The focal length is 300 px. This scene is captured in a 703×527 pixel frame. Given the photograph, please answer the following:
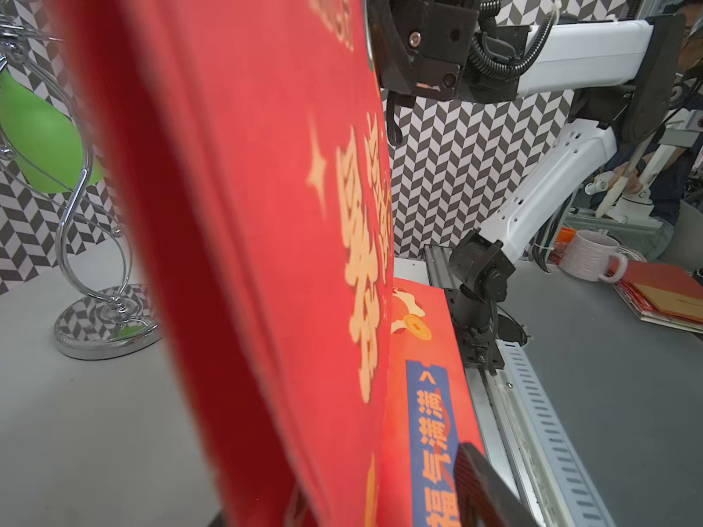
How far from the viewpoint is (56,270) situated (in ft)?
1.76

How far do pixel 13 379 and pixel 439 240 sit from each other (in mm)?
776

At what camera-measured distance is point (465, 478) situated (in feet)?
0.26

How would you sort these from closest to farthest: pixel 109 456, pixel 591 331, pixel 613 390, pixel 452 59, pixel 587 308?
pixel 452 59 → pixel 109 456 → pixel 613 390 → pixel 591 331 → pixel 587 308

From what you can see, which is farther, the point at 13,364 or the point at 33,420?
the point at 13,364

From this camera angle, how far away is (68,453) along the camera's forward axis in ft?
0.95

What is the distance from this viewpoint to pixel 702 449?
34.2 cm

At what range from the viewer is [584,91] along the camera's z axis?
39.5cm

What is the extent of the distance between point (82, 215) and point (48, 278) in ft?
0.50

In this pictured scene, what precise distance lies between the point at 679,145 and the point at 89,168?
1.05 meters

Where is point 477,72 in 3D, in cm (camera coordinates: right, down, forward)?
(11.3, -15.9, 27.3)

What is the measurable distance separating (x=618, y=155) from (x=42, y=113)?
0.73m

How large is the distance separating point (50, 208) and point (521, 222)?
0.81 metres

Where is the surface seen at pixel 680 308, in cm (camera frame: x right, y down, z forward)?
(64.7, 8.0, 55.8)

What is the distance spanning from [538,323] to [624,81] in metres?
0.35

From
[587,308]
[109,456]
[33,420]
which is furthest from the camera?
[587,308]

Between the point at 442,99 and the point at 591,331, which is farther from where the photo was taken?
the point at 591,331

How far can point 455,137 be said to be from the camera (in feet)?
2.17

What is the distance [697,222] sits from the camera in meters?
1.18

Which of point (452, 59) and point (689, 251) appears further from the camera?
point (689, 251)

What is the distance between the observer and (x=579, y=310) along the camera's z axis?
1.883 ft

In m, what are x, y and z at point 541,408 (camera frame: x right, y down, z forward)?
(0.252, 0.181, 0.376)

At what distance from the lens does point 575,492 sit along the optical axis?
0.955 feet
